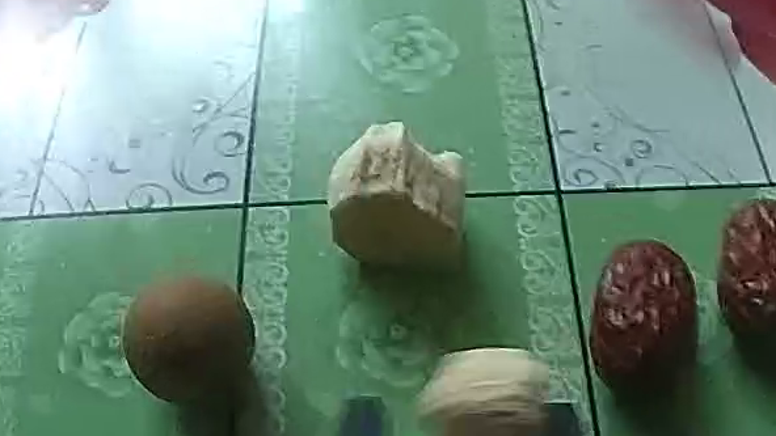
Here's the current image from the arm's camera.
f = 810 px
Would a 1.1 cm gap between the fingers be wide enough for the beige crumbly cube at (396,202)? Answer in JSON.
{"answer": false}
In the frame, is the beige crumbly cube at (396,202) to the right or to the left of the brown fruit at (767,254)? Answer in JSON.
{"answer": "left"}
